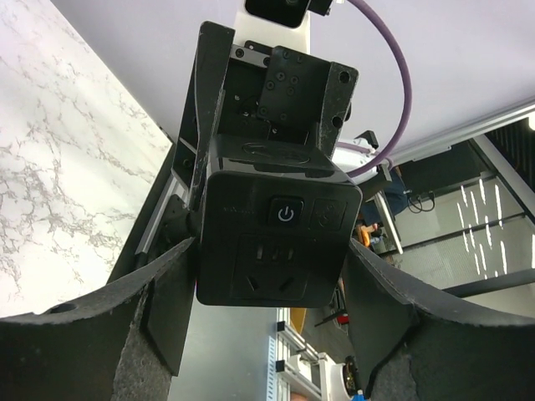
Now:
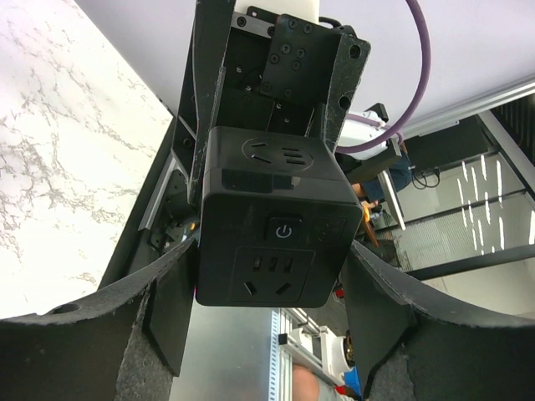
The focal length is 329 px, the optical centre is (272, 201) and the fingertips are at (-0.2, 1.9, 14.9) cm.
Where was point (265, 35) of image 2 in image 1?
[261, 65]
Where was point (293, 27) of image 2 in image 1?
[287, 57]
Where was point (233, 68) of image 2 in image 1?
[231, 96]
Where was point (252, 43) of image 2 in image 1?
[249, 73]
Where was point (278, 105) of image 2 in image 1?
[274, 130]
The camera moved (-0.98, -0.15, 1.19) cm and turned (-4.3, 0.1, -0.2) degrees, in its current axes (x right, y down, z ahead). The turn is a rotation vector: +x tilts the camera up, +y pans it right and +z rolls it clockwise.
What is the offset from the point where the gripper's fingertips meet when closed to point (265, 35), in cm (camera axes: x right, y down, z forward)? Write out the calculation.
In image 1: (261, 65)
Lens distortion: small
Without the rotation = (261, 65) rotated by (4.3, -0.1, 0.2) degrees = (261, 35)
Parallax in x = 261 - 265 = -4 px, too small to triangulate
Estimated depth ≈ 20.8 cm
Right of the camera = (x - centre x) · depth / focal length = (265 - 272) · 20.8 / 329 = -0.4 cm
Down from the camera = (y - centre y) · depth / focal length = (35 - 201) · 20.8 / 329 = -10.5 cm
From the fingertips = (right, down, depth) - fingertips = (-0.4, -10.5, 20.8) - (-0.2, 1.9, 14.9) = (-0.2, -12.4, 5.9) cm
If I closed now, would that point be between the fingertips? no
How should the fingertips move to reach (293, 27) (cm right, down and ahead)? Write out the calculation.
In image 1: (287, 57)
Lens distortion: small
Without the rotation = (287, 57) rotated by (4.3, -0.1, 0.2) degrees = (288, 27)
Parallax in x = 288 - 293 = -5 px, too small to triangulate
Estimated depth ≈ 20.2 cm
Right of the camera = (x - centre x) · depth / focal length = (293 - 272) · 20.2 / 329 = 1.3 cm
Down from the camera = (y - centre y) · depth / focal length = (27 - 201) · 20.2 / 329 = -10.7 cm
From the fingertips = (right, down, depth) - fingertips = (1.3, -10.7, 20.2) - (-0.2, 1.9, 14.9) = (1.5, -12.6, 5.3) cm
If I closed now, would that point be between the fingertips? no
